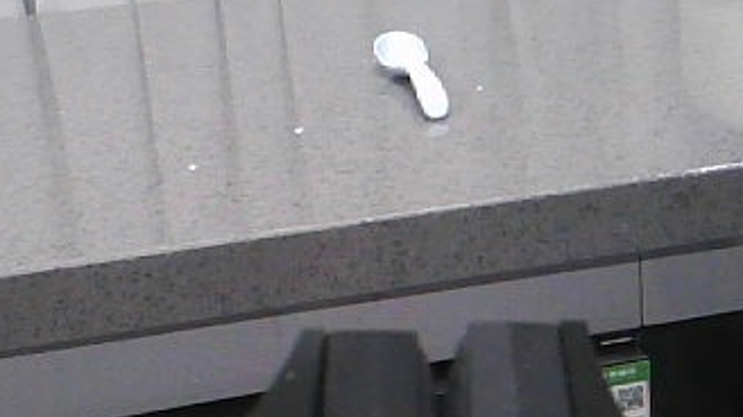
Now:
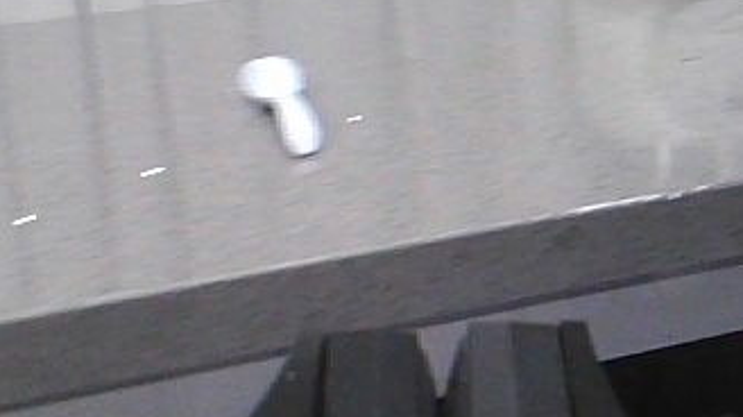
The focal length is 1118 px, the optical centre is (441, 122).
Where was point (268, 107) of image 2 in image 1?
[399, 76]
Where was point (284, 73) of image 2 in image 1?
[410, 47]
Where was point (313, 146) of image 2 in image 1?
[443, 111]
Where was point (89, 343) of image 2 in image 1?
[254, 274]
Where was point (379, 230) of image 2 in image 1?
[511, 183]
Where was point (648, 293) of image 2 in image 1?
out of view
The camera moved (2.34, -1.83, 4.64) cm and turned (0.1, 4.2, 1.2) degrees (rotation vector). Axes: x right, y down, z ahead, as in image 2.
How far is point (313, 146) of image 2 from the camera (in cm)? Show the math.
Match in image 1: (443, 111)
Lens distortion: small
Corrected for the turn = (443, 111) rotated by (-0.1, -4.2, -1.2) degrees = (361, 114)
Parallax in x = 361 - 313 = 48 px
Pixels from centre = 361 - 441 = -80 px
Depth = (focal length * move right - pixels from centre * move ahead) / parallax = (1118 * 2.34 - (-80) * 4.64) / 48 = (2616.12 - (-371.2)) / 48 = 2987.32 / 48 = 62.2 cm
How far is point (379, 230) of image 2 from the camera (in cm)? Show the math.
Match in image 1: (511, 183)
Lens distortion: small
Corrected for the turn = (511, 183) rotated by (-0.1, -4.2, -1.2) degrees = (430, 184)
Parallax in x = 430 - 379 = 51 px
Pixels from centre = 430 - 441 = -11 px
Depth = (focal length * move right - pixels from centre * move ahead) / parallax = (1118 * 2.34 - (-11) * 4.64) / 51 = (2616.12 - (-51.04)) / 51 = 2667.16 / 51 = 52.3 cm
